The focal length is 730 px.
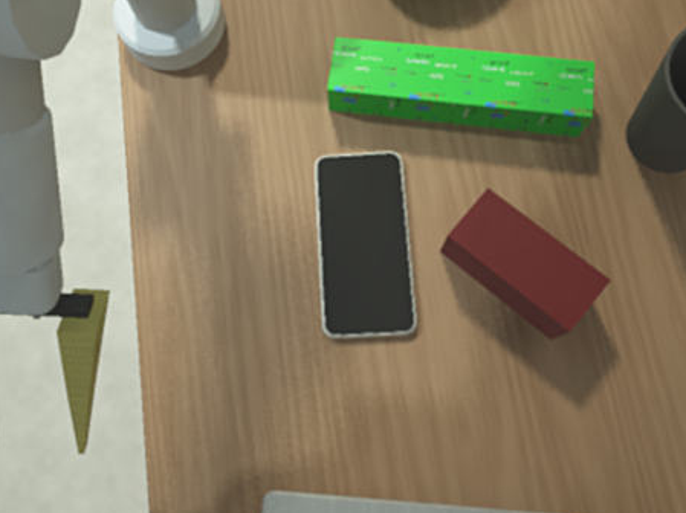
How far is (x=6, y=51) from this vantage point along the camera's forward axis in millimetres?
299

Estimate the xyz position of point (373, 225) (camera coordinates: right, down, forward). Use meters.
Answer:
(0.025, -0.026, 0.600)

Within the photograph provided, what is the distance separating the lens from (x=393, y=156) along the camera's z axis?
2.010 ft

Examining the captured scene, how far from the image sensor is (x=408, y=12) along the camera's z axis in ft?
2.137

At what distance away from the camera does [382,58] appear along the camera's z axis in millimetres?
596

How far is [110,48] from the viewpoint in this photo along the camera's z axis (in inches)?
55.51

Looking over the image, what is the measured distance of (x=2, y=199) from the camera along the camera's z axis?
1.114 feet

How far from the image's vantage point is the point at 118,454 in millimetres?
1240

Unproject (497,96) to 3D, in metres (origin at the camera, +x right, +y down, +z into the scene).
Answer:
(0.123, -0.129, 0.587)

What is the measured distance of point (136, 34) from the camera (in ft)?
2.009

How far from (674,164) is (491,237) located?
0.164 m

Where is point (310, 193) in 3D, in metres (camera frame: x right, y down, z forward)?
(-0.028, -0.054, 0.615)

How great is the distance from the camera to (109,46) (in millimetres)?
1411
